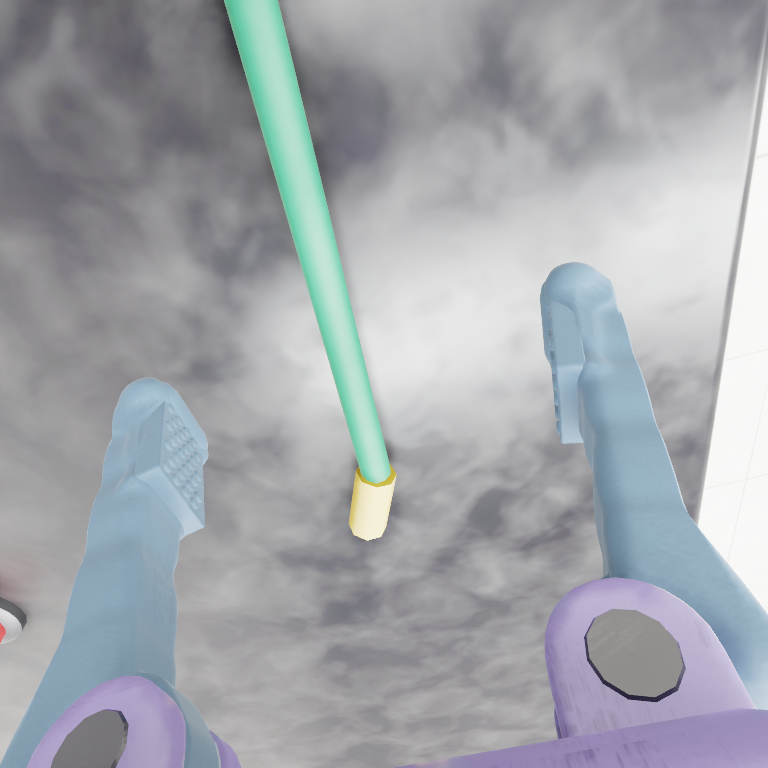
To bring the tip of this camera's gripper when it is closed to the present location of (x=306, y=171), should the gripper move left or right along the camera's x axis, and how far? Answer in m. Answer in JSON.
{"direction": "left", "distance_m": 0.020}

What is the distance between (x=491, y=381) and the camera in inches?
9.50

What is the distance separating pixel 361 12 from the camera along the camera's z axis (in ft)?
0.51

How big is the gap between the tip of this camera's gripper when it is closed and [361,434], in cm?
10.0

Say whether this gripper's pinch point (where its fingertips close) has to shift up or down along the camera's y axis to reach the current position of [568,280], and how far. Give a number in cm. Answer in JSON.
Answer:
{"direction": "up", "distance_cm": 1.9}

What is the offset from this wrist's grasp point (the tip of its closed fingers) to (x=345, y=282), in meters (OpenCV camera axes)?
(-0.009, -0.036, 0.062)

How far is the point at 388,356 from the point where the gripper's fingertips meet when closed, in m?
0.09

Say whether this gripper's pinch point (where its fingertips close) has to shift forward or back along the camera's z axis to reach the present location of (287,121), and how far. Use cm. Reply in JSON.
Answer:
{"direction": "forward", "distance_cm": 2.2}

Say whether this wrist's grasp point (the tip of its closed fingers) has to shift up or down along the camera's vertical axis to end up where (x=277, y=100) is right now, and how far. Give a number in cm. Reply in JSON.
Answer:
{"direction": "up", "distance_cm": 8.6}

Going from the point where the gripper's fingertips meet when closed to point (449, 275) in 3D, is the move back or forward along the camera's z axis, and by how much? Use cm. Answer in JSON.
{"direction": "forward", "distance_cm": 7.3}

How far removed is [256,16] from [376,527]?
9.02 inches

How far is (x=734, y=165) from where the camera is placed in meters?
0.19

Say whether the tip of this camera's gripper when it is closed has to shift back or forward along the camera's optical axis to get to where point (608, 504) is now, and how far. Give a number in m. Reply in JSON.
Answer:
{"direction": "back", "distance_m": 0.065}

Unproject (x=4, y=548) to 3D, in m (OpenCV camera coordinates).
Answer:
(-0.226, 0.098, 0.285)

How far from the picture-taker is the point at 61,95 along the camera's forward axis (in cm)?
16.2

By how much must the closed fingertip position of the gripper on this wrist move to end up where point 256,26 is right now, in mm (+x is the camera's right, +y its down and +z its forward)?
(-31, -101, 7)

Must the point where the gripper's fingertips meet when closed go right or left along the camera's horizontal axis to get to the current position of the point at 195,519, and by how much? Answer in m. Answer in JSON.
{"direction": "left", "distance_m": 0.038}

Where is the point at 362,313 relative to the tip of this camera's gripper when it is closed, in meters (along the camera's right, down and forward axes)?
(-0.003, -0.026, 0.080)
